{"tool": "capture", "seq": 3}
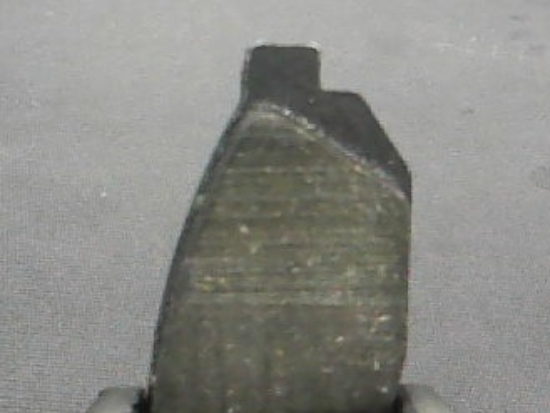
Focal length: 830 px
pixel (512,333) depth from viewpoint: 426 mm
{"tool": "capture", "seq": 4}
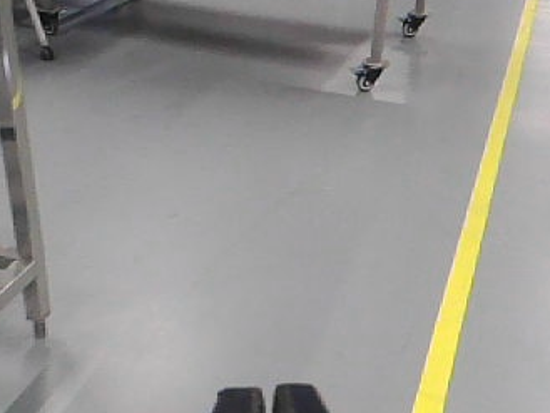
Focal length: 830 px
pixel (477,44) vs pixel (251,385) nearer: Pixel (251,385)
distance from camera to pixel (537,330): 1809 mm
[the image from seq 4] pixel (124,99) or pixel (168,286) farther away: Pixel (124,99)
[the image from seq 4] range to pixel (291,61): 3314 mm
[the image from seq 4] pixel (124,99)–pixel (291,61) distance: 749 mm
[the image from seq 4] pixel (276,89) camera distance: 3035 mm
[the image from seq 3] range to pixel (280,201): 114 mm
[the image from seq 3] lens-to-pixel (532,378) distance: 404 mm
